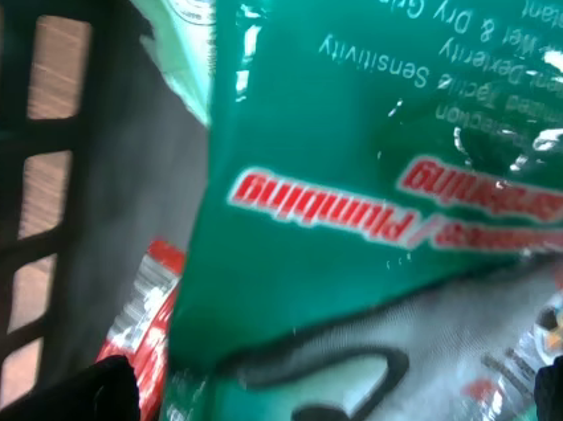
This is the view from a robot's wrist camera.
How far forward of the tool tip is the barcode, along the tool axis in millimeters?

54 millimeters

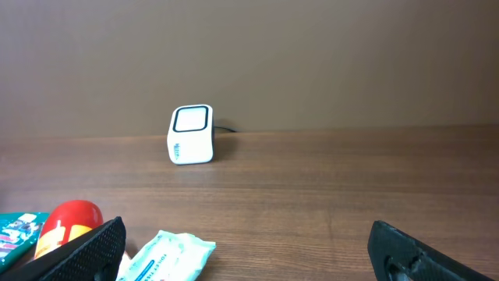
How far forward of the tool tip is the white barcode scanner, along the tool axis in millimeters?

382 millimeters

